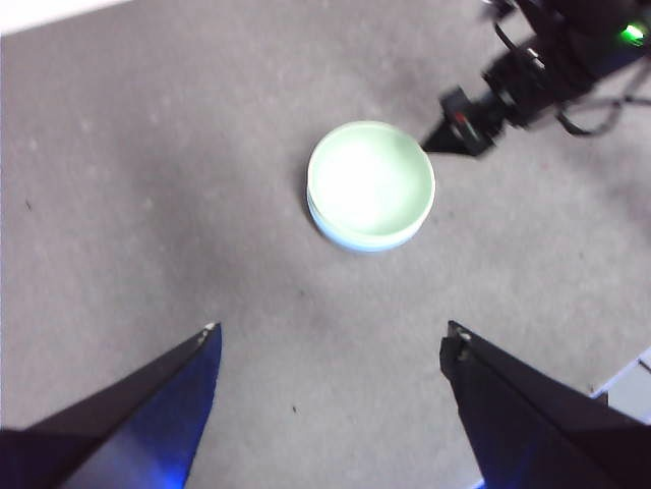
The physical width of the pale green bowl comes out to 143 millimetres.
